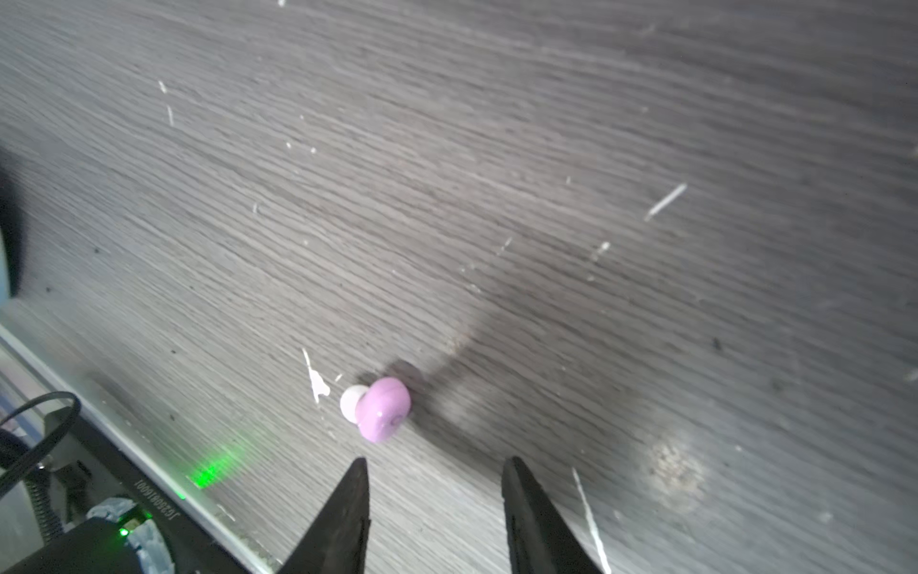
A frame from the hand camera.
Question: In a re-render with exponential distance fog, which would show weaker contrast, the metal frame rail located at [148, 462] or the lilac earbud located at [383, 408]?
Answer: the metal frame rail

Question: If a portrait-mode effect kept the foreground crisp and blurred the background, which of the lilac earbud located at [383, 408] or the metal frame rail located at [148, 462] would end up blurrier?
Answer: the metal frame rail

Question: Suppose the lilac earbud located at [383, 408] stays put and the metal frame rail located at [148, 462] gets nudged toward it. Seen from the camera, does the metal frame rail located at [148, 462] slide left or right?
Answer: right

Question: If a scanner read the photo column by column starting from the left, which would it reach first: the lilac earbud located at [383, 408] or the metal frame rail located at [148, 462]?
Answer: the metal frame rail

